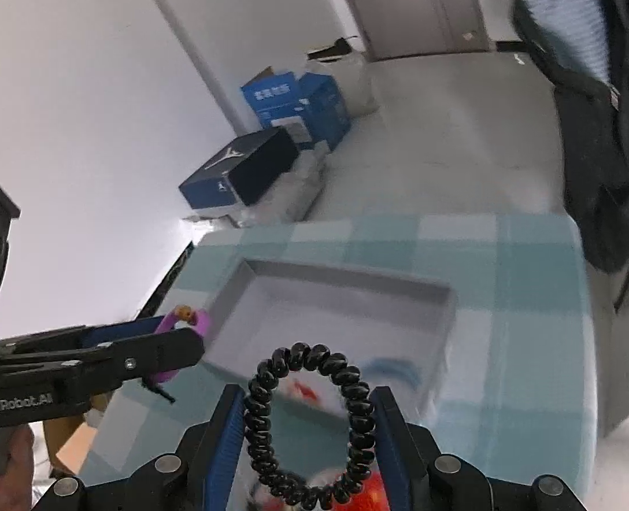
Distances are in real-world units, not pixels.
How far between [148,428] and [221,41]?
146.2cm

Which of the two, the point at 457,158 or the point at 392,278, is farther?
the point at 457,158

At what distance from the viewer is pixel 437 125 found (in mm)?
1308

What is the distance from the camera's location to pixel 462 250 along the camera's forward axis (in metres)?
0.294

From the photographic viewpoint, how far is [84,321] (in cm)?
89.3

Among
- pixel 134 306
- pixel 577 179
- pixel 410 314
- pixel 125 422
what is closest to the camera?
pixel 410 314

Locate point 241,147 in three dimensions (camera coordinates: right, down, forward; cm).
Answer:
(-24.8, -37.9, 118.4)

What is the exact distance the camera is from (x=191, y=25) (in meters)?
1.127

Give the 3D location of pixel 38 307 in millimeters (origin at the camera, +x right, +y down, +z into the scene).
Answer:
(-773, 118, 771)

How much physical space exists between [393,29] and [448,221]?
230.0 centimetres

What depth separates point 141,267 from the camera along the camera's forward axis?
1.055 metres

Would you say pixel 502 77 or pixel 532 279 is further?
pixel 502 77

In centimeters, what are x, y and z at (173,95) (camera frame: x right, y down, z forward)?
(-48.5, -57.5, 109.4)

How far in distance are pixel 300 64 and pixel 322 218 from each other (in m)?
1.066

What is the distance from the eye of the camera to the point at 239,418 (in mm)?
101

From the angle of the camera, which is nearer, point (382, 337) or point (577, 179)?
point (382, 337)

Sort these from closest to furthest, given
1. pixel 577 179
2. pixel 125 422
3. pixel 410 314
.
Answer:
pixel 410 314
pixel 125 422
pixel 577 179

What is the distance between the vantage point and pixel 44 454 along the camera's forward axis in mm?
644

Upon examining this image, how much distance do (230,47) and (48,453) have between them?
1.565 m

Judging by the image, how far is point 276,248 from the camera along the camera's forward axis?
0.392 metres

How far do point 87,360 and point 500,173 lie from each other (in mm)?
1141

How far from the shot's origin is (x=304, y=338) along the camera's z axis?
0.960ft

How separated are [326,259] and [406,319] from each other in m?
0.119
